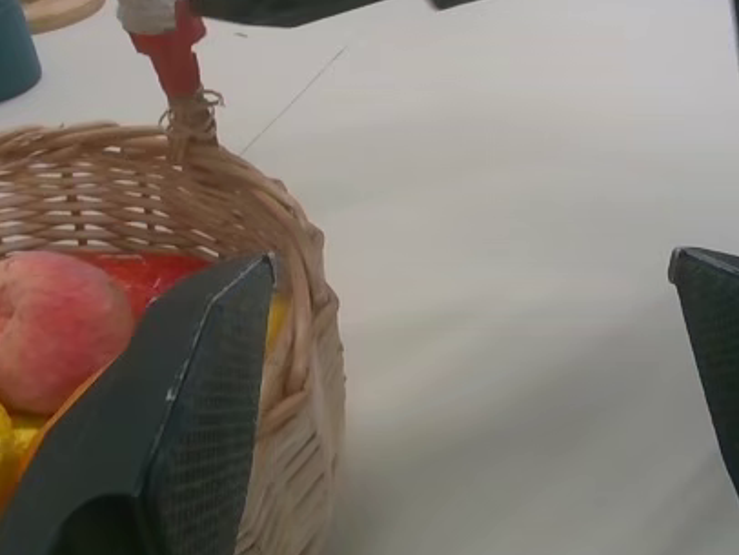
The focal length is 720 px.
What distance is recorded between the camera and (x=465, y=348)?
1.062 feet

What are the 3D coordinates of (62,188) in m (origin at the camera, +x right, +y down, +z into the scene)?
(-0.126, -0.037, 0.297)

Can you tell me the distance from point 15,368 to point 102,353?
0.03m

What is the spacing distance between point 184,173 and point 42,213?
0.06 metres

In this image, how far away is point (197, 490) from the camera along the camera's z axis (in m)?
0.07

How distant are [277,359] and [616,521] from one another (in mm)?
155

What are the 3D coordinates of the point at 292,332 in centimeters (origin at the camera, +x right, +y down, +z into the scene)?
(-1.9, 1.3, 18.0)

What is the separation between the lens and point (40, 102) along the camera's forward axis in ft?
1.75

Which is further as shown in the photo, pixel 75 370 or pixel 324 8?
pixel 75 370

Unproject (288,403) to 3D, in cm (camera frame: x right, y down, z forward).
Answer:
(-1.9, 2.9, 17.0)

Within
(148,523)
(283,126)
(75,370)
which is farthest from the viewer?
(283,126)

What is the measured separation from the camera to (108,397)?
0.07 metres

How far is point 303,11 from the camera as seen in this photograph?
18.4 centimetres

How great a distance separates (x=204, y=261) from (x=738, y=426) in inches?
9.97

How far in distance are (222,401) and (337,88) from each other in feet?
1.52

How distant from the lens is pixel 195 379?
0.236 ft

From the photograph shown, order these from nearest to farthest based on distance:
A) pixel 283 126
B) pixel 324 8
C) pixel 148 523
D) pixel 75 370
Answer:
pixel 148 523 < pixel 324 8 < pixel 75 370 < pixel 283 126

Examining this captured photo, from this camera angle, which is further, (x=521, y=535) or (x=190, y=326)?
(x=521, y=535)

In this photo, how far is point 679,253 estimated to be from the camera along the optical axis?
105 millimetres

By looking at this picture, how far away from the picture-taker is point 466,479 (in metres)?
0.28

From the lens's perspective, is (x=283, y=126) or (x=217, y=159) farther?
(x=283, y=126)

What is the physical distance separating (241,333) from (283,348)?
9.0 centimetres

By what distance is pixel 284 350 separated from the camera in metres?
0.18
